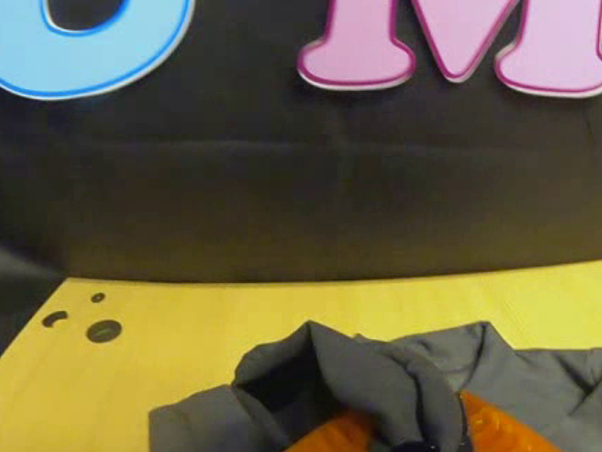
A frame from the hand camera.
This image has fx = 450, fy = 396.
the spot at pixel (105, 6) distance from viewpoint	0.389 m.
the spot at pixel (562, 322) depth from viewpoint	0.493 m.
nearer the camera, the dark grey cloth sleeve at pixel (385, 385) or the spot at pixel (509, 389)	The dark grey cloth sleeve at pixel (385, 385).
